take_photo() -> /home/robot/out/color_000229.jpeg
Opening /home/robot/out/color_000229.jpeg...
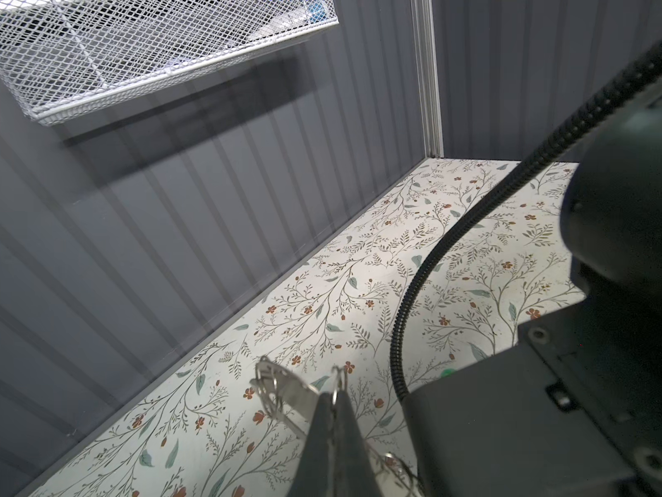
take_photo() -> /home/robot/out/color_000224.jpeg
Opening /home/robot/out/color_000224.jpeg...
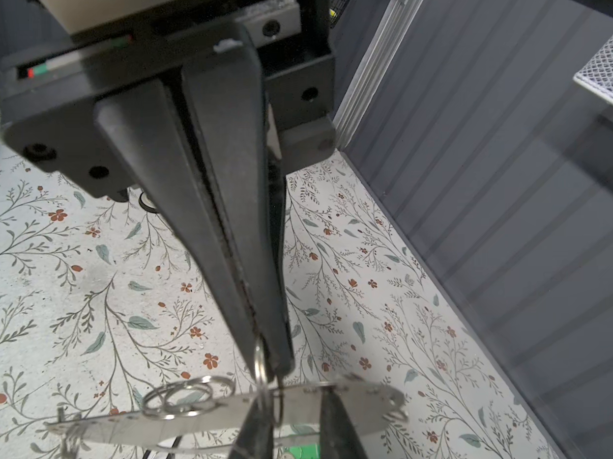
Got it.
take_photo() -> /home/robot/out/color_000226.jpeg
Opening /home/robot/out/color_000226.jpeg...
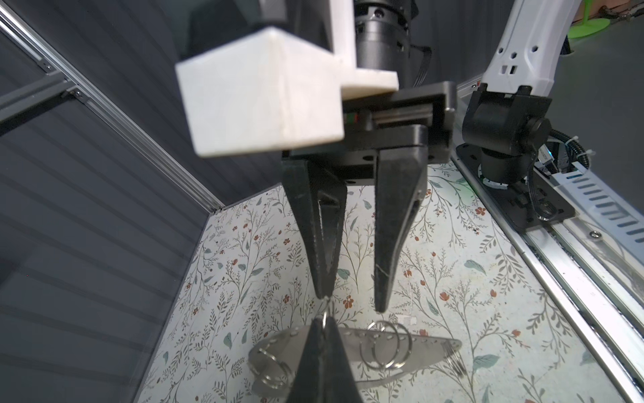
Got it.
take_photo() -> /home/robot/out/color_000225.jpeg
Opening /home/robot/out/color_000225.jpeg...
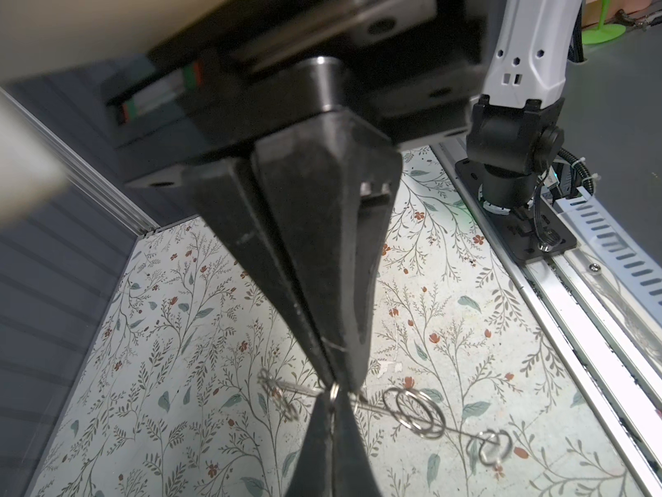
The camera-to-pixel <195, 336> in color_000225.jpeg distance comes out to 45.7 cm.
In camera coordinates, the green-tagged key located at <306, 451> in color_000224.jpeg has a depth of 33.9 cm.
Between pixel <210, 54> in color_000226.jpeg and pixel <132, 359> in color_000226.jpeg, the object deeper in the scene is pixel <132, 359> in color_000226.jpeg.
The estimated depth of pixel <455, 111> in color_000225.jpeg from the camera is 8.4 cm.
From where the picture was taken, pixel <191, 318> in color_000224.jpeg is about 38.5 cm away.
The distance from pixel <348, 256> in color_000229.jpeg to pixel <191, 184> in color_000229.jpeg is 30.5 cm.
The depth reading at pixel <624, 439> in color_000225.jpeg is 23.6 cm.
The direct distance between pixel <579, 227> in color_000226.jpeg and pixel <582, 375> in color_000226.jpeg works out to 16.6 cm.
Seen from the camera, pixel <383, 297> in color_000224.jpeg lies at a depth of 54.3 cm.
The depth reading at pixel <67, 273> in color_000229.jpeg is 38.0 cm.
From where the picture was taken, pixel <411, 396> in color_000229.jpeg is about 10.1 cm away.
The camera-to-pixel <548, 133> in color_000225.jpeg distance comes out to 28.3 cm.
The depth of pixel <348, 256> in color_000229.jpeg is 55.9 cm.
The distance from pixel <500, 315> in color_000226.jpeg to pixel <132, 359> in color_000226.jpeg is 69.4 cm.
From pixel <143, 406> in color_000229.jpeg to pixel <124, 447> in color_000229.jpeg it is 5.3 cm.
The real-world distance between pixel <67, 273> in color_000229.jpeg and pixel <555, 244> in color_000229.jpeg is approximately 70.5 cm.
